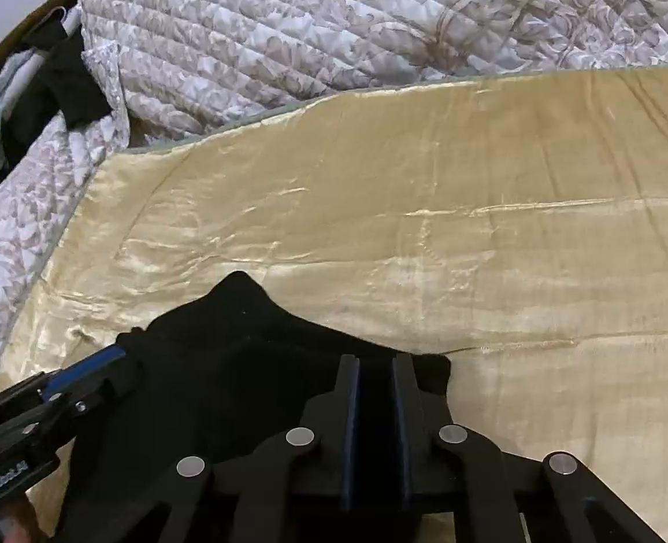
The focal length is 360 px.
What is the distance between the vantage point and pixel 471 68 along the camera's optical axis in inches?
11.57

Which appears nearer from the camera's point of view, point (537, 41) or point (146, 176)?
point (537, 41)

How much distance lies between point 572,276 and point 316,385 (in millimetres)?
110

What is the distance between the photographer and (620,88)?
0.17 metres

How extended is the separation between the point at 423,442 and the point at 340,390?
29mm

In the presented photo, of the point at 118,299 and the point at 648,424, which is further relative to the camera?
the point at 118,299

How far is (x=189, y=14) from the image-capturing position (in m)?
0.34

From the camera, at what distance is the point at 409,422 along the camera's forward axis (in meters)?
0.08

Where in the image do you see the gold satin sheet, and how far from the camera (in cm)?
[576, 248], 12.6 cm

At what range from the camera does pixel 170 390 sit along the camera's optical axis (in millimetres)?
149

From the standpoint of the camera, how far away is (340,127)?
0.28 m

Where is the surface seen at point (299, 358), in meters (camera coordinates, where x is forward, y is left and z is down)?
(0.136, 0.014, 0.034)

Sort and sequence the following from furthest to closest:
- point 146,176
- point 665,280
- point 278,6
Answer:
point 146,176 → point 278,6 → point 665,280

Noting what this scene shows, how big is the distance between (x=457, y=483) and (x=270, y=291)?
0.15 meters

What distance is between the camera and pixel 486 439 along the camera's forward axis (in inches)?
2.78

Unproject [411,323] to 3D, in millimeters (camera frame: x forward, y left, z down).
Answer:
(142, -31, 21)

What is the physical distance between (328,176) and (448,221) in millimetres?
104

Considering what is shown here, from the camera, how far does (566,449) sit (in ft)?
0.27
